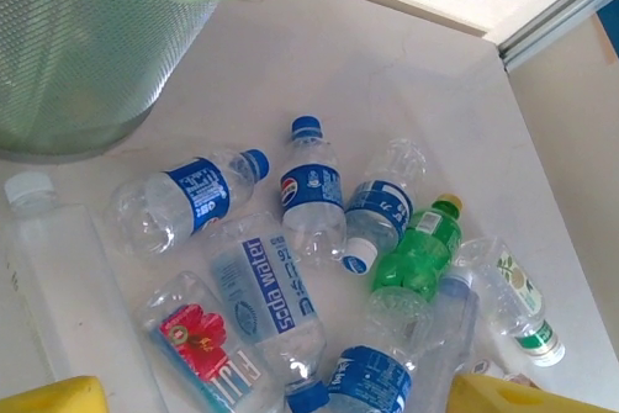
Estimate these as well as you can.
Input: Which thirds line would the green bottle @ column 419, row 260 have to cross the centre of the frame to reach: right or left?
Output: left
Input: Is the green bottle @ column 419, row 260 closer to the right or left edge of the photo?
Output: right
